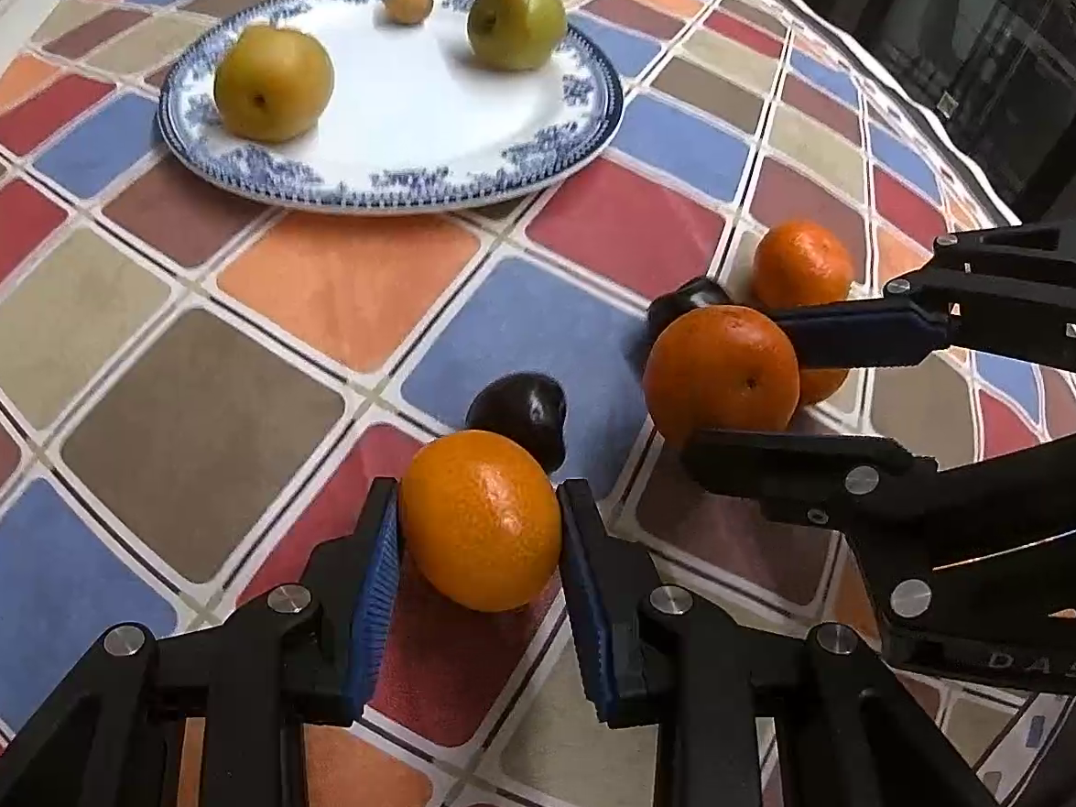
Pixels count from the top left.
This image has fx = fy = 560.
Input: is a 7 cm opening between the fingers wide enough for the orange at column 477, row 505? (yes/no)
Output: yes
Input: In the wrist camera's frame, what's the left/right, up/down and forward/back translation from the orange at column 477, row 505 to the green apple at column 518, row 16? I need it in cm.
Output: 1.9 right, 18.6 up and 12.6 forward
